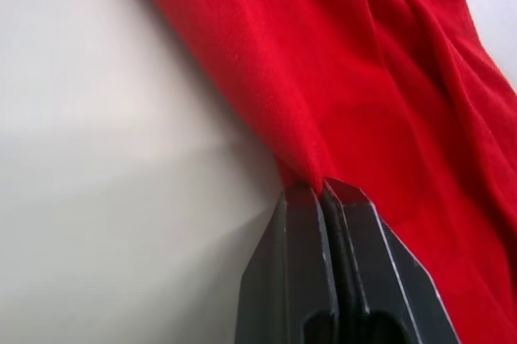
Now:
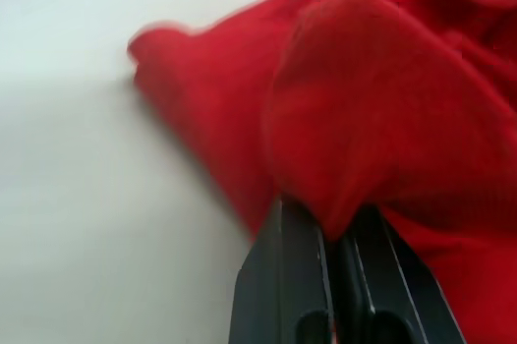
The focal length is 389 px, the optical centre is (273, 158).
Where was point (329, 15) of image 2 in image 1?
moved
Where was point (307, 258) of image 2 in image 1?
on the gripper
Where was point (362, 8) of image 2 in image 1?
moved
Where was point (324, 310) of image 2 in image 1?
on the gripper
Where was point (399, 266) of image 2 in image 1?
on the gripper
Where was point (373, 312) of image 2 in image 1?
on the gripper
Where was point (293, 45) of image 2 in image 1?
moved
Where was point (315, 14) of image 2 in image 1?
moved
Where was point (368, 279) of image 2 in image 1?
on the gripper
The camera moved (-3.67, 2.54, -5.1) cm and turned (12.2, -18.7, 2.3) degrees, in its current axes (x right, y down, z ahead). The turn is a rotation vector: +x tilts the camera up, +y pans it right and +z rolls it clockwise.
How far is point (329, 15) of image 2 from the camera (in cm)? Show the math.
Same point in image 1: it moved, so can't triangulate
Depth by eye ≈ 6.7 cm
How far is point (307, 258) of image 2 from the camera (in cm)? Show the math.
Same point in image 1: it moves with the camera, so can't triangulate
Depth by eye ≈ 6.2 cm
